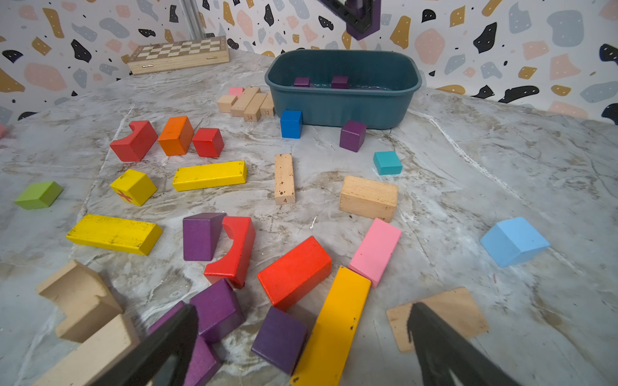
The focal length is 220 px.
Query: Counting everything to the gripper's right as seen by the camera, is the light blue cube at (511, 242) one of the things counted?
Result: yes
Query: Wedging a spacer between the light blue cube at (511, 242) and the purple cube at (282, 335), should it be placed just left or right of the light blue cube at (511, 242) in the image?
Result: left
